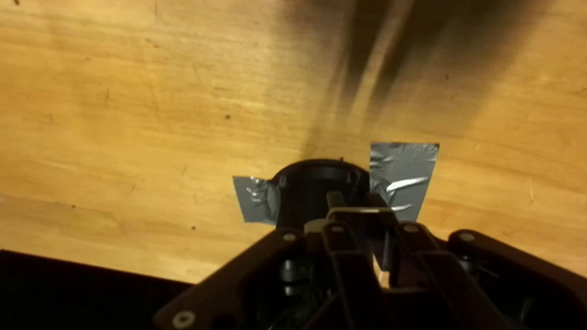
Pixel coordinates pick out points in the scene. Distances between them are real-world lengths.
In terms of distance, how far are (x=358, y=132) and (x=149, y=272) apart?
0.371 metres

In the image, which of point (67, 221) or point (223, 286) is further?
point (67, 221)

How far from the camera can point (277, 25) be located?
19.2cm

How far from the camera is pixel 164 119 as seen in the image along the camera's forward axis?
0.256m

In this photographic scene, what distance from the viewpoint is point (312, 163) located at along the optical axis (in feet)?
0.869

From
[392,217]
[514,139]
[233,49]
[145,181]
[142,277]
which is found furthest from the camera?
[142,277]

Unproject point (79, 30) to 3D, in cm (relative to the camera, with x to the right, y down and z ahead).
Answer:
(-13.4, -8.5, 21.0)

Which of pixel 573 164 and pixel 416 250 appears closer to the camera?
pixel 416 250

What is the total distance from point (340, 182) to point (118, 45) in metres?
0.179

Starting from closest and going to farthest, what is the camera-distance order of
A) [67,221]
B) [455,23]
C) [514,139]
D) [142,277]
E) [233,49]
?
[455,23]
[233,49]
[514,139]
[67,221]
[142,277]

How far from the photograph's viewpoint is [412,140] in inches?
9.52

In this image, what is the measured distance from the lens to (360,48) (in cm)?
19.7

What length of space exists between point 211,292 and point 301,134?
172 millimetres

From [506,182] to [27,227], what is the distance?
1.701 ft

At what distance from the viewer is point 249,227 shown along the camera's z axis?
0.350 meters

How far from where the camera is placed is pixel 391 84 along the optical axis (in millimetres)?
211

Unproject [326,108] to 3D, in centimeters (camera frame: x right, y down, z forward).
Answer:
(2.1, -4.0, 23.0)

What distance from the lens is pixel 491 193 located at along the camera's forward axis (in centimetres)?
27.2

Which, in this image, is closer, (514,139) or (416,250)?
(416,250)

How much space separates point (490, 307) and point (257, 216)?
10.55 inches

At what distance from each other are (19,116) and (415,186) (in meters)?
0.326

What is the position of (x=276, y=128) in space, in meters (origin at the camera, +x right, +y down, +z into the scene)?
(-0.014, -0.029, 0.249)

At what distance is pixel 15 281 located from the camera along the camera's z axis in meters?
0.540
